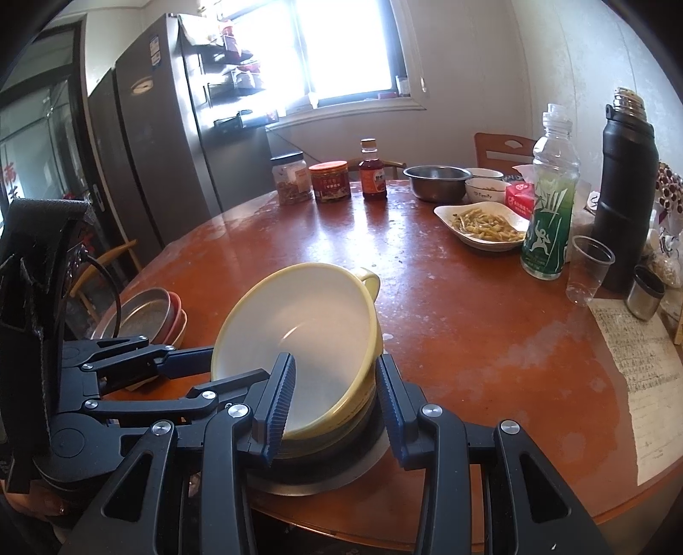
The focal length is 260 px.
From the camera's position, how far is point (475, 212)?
0.435 m

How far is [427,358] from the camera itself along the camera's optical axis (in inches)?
9.06

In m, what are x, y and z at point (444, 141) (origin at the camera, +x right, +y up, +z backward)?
(0.576, 0.807, -1.161)

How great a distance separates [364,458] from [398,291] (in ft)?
0.722

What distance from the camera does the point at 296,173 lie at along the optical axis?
652 mm

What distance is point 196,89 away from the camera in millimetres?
767

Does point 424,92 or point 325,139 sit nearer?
point 424,92

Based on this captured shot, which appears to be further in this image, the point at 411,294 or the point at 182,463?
the point at 411,294

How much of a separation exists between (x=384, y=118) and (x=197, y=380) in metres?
1.448

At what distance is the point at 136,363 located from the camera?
124 mm

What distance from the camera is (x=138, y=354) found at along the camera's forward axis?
0.126 metres

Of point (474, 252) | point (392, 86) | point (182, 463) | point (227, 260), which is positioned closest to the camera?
point (182, 463)

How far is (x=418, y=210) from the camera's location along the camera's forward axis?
52.4 centimetres

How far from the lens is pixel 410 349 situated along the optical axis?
24.4 cm

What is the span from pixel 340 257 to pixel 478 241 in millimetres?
210

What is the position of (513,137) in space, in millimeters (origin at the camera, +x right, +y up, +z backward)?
(836, 732, -878)

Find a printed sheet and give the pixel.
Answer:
[640,375]

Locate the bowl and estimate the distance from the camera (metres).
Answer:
[307,325], 0.176 metres

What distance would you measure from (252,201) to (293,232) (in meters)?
0.388
